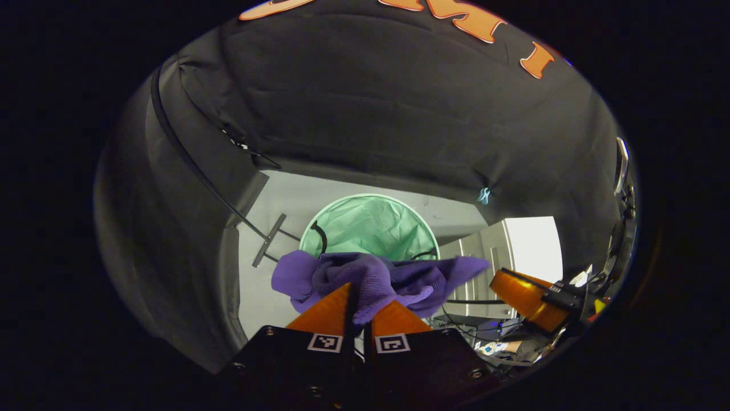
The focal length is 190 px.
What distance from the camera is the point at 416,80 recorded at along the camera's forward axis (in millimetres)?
414

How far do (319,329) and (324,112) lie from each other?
68.0cm

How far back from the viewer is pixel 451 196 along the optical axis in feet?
3.368

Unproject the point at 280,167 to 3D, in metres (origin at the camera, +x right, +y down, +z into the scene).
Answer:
(-0.456, -0.245, 0.895)

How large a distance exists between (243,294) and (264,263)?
0.764ft

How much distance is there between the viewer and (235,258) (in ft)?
2.364

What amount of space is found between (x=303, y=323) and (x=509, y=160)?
36.50 inches

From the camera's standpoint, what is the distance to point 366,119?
586 mm

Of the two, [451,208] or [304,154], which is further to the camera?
[451,208]

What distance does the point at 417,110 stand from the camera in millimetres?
528

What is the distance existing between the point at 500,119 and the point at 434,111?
27.1 centimetres

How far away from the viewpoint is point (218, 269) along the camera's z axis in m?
0.634

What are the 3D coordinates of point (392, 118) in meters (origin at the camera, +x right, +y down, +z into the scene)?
(0.099, -0.359, 0.575)

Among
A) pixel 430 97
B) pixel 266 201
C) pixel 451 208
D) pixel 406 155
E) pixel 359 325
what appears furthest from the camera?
pixel 451 208

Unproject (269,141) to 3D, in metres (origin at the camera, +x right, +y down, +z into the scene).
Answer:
(-0.436, -0.341, 0.707)

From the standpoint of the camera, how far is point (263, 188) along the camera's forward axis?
2.996 ft

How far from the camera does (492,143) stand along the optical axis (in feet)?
1.904

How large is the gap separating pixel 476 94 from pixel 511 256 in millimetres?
587

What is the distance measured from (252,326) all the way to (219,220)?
0.628 m

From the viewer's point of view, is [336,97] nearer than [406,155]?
Yes

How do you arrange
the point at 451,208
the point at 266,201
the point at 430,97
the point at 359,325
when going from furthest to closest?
the point at 451,208 → the point at 266,201 → the point at 430,97 → the point at 359,325

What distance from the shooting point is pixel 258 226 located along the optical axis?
827 millimetres

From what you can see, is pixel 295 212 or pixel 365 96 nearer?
pixel 365 96
